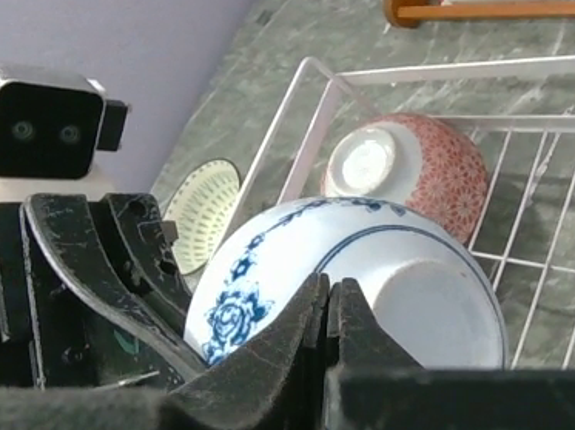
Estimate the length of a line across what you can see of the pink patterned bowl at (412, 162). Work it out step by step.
True size: about 9.6 cm
Edge pixels: (340, 143), (485, 193)
Size in the image = sqrt((485 - 340)^2 + (193 - 143)^2) = 153 px
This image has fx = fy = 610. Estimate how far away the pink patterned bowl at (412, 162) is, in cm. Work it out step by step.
Depth = focal length * true size / size in the image = 610 * 9.6 / 153 = 38.3 cm
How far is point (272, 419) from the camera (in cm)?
6.6
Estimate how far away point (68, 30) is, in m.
0.691
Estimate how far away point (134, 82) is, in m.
0.754
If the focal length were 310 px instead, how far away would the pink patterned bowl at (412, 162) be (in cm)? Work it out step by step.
Depth = focal length * true size / size in the image = 310 * 9.6 / 153 = 19.5 cm
